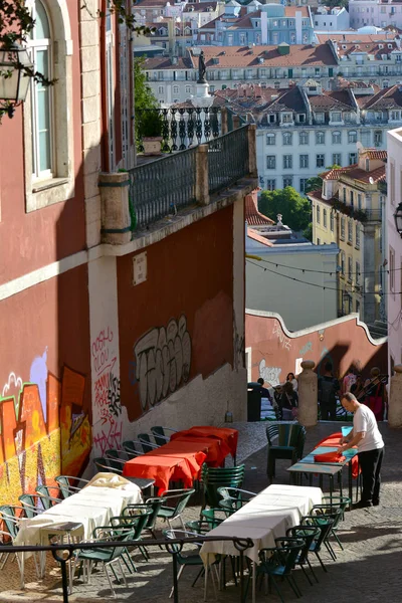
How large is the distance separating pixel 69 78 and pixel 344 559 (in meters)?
5.73

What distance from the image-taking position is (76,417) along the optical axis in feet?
51.5

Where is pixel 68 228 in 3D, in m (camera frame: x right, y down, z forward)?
(-1.38, -0.76, 15.45)

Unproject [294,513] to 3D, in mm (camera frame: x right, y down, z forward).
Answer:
(804, 1810, 12656)

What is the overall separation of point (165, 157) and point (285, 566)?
7398 millimetres

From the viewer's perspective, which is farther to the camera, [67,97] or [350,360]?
[350,360]

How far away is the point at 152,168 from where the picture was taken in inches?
694

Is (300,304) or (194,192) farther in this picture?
(300,304)

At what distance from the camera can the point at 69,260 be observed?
15461mm

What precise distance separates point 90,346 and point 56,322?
3.45 feet

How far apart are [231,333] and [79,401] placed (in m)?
6.41

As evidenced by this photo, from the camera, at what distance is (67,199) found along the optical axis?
1538 cm

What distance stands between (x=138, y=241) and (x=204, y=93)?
30.4 ft

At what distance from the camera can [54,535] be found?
1231 cm

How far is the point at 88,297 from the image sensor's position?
52.7 feet

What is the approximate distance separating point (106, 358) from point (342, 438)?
9.36 feet

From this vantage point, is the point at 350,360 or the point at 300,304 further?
the point at 300,304

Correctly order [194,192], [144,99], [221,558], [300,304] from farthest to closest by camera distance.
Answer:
[300,304]
[144,99]
[194,192]
[221,558]

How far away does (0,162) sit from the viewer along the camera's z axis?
45.0 feet

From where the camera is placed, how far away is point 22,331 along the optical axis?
14289mm

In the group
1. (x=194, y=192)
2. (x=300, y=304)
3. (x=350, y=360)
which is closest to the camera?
(x=194, y=192)

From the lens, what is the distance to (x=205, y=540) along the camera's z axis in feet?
35.6

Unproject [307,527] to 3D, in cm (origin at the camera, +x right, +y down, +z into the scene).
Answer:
(87, 185, 1210)
